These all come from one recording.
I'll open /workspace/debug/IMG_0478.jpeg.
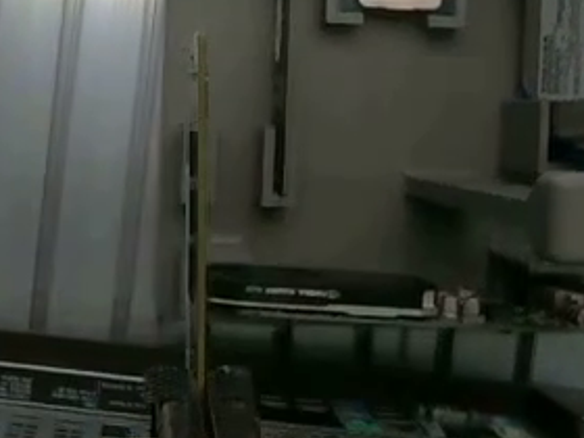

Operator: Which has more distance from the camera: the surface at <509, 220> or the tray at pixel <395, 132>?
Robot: The tray at pixel <395, 132>
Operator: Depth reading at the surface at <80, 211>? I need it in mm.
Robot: 383 mm
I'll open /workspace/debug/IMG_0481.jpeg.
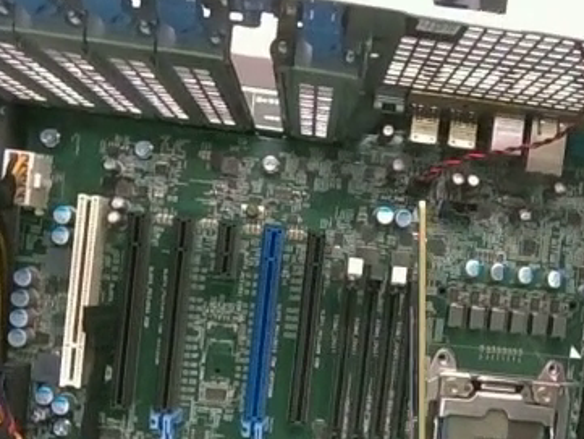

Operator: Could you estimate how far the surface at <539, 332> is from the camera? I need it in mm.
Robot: 292 mm
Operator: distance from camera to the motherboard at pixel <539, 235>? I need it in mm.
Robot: 302 mm
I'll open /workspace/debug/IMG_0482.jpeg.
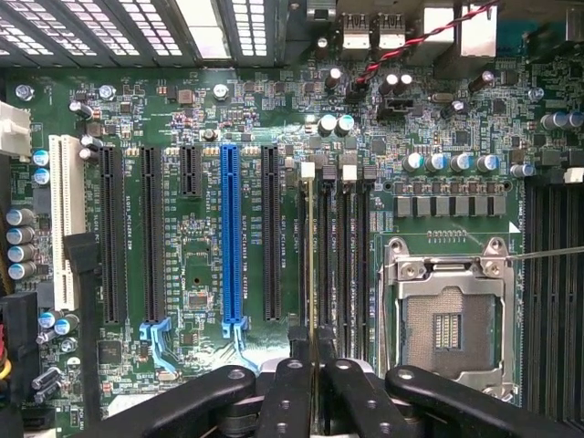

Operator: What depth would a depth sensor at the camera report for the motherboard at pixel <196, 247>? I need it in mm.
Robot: 190 mm
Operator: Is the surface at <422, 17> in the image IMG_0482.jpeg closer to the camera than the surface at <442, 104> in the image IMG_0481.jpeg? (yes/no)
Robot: Yes
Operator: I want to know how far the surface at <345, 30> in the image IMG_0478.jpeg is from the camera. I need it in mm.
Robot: 392 mm
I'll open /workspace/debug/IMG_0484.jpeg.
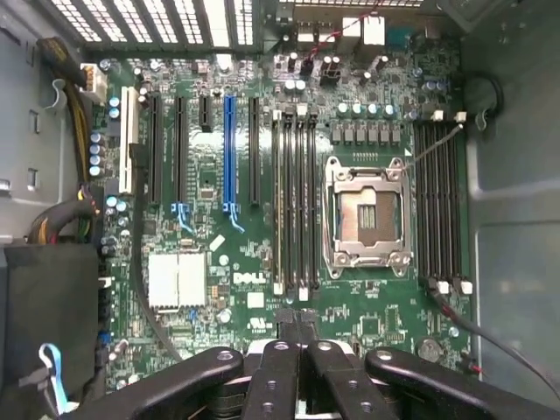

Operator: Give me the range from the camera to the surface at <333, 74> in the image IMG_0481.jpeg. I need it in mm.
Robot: 201 mm
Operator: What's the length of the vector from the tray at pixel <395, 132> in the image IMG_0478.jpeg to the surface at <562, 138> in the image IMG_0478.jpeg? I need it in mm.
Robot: 72 mm
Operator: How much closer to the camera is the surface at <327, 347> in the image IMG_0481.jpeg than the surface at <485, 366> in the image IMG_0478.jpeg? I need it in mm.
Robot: 130 mm
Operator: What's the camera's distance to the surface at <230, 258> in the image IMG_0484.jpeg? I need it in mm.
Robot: 285 mm
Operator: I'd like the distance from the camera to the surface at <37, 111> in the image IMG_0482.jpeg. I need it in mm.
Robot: 184 mm
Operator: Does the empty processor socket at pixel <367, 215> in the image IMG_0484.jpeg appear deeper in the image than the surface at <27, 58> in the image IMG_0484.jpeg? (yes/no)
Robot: Yes
